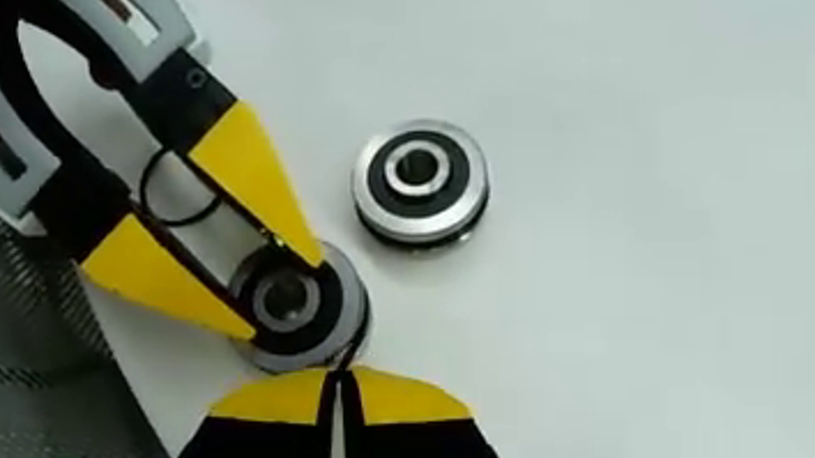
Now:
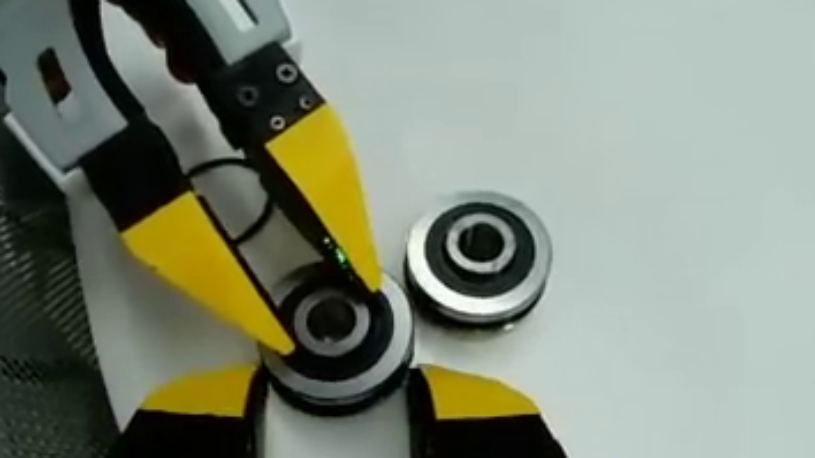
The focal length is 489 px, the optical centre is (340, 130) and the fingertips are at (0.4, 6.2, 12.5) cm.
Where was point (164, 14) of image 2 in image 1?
[76, 37]
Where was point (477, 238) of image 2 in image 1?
[413, 164]
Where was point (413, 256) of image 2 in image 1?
[358, 192]
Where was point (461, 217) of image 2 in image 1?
[396, 148]
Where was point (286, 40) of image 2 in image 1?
[191, 42]
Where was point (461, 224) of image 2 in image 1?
[397, 154]
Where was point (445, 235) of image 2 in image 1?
[383, 168]
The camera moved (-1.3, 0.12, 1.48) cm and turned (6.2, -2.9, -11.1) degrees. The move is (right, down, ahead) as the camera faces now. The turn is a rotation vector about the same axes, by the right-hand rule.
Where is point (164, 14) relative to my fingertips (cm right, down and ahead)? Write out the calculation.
Match in image 1: (76, 37)
Lens distortion: too large to triangulate
Estimated depth: about 13.8 cm
Right of the camera: about -5.3 cm
Down from the camera: about -3.5 cm
From the fingertips = (right, down, depth) - fingertips = (-5.3, -3.5, 13.8) - (0.4, 6.2, 12.5) = (-5.7, -9.7, 1.3) cm
Between the fingers? no
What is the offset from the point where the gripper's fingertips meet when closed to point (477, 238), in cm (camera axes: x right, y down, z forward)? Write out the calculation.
Match in image 1: (413, 164)
Lens distortion: too large to triangulate
Estimated depth: about 13.3 cm
Right of the camera: about 3.9 cm
Down from the camera: about 3.1 cm
From the fingertips = (right, down, depth) - fingertips = (3.9, 3.1, 13.3) - (0.4, 6.2, 12.5) = (3.5, -3.1, 0.8) cm
Between the fingers? no
